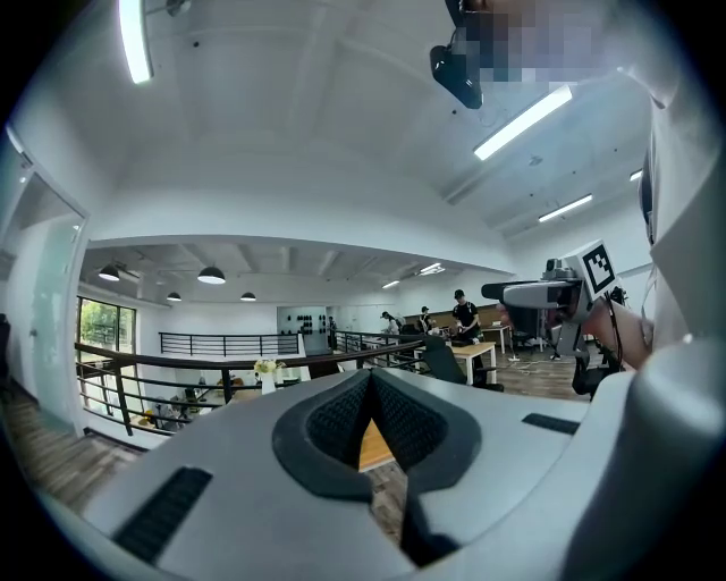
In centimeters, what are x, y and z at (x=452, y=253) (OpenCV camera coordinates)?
(151.4, -54.2, 266.5)

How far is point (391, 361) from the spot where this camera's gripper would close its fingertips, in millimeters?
3627

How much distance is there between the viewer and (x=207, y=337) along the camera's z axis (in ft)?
16.001

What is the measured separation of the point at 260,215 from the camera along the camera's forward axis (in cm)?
155.6

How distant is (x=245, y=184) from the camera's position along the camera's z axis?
1550mm

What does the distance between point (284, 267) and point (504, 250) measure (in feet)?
22.303

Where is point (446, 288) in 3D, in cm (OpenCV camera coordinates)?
(292.1, 10.7, 558.1)

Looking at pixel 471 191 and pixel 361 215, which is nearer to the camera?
pixel 361 215

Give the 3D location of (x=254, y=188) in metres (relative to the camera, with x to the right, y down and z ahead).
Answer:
(-1.206, -1.088, 1.585)

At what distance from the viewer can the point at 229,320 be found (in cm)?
534.1

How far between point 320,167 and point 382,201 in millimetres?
981

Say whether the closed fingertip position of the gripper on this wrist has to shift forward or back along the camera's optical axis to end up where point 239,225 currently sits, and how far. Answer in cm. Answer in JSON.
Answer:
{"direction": "forward", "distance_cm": 133.7}

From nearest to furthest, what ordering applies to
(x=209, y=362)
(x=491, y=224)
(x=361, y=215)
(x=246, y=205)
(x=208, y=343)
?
(x=209, y=362) → (x=246, y=205) → (x=361, y=215) → (x=491, y=224) → (x=208, y=343)

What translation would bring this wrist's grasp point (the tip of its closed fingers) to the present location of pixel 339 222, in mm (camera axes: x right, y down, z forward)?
(-269, -785, 1804)

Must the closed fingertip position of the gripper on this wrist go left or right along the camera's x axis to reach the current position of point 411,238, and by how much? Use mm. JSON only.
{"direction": "right", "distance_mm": 689}

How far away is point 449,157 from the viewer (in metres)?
2.146

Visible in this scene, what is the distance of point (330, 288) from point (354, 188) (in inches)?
200.28

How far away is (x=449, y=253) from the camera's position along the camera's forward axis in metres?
2.637

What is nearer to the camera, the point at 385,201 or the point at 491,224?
the point at 385,201

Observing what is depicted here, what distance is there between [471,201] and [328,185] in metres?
2.972

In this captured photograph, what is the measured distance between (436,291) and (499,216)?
3212 mm

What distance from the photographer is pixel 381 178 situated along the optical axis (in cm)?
238.3

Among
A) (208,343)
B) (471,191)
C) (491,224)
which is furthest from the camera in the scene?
(208,343)

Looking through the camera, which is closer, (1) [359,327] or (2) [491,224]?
(2) [491,224]

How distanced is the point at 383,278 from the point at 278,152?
224.07 inches

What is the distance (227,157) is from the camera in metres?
1.490

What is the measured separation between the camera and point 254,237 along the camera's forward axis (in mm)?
1520
